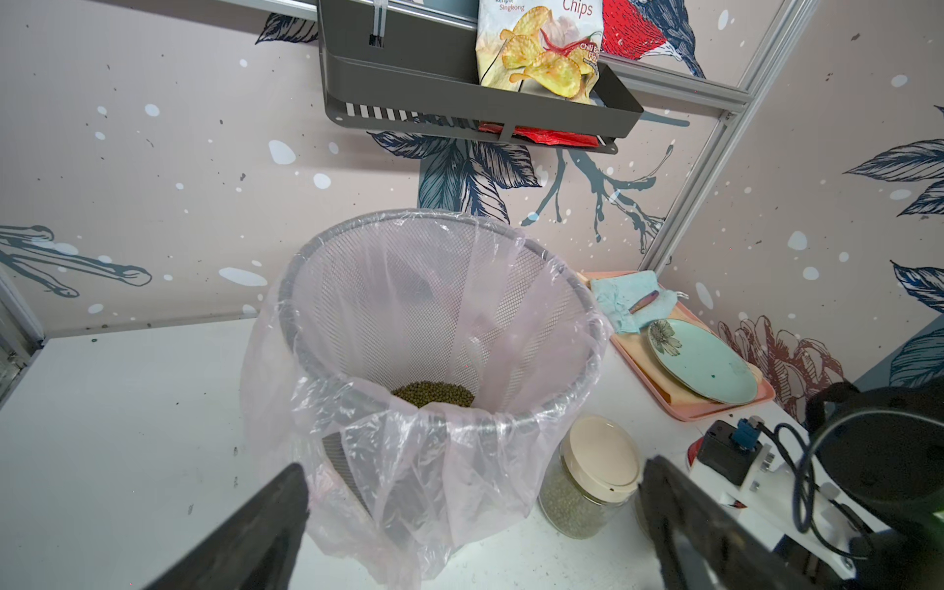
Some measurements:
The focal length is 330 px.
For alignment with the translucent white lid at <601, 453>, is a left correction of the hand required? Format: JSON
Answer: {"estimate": false}
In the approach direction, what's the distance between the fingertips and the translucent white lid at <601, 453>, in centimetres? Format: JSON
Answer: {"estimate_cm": 17.3}
